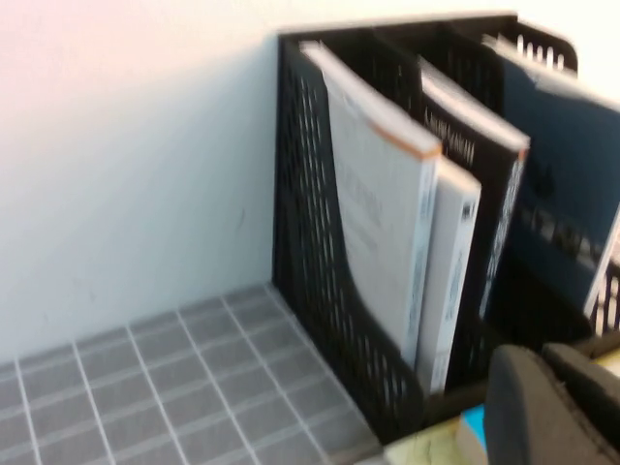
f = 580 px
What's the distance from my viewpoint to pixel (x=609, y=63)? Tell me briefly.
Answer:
Looks like 0.697 m.
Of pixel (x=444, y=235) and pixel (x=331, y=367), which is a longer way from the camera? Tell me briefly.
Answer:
That's pixel (x=331, y=367).
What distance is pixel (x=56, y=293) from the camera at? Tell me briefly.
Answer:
I'd estimate 0.544 m.
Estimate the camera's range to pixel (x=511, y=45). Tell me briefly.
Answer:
Roughly 0.584 m.
